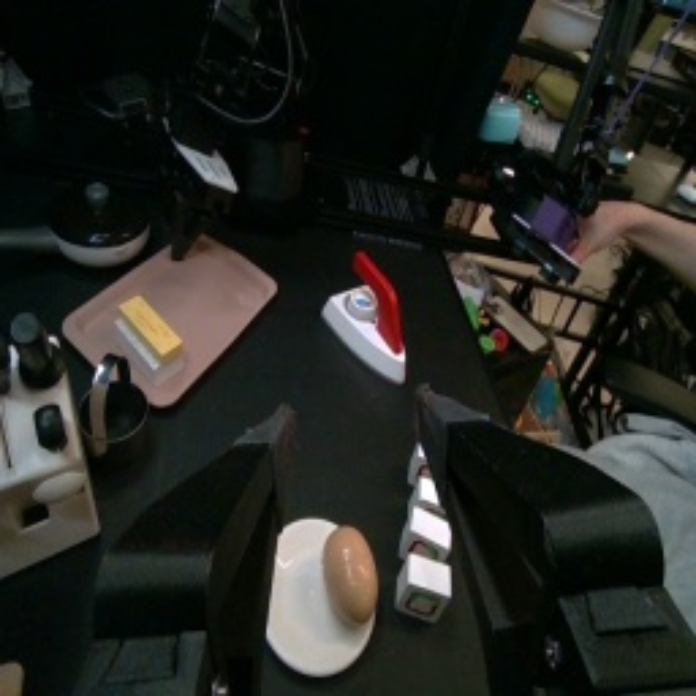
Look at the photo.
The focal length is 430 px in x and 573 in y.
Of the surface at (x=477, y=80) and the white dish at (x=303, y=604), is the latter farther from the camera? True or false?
False.
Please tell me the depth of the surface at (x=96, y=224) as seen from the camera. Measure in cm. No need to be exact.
It's 48 centimeters away.
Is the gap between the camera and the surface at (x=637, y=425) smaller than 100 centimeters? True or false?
True.
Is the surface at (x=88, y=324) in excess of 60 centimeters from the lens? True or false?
False.
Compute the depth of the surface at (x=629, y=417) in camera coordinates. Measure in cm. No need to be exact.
Depth: 76 centimeters.
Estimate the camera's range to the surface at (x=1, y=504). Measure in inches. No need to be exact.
It's roughly 10 inches from the lens.
